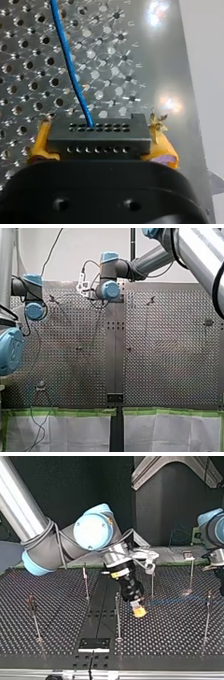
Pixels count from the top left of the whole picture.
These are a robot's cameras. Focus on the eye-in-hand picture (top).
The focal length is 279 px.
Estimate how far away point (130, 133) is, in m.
0.114
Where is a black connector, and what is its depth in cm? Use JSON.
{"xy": [97, 133], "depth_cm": 11.5}
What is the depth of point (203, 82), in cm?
29.2
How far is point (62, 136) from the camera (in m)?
0.113
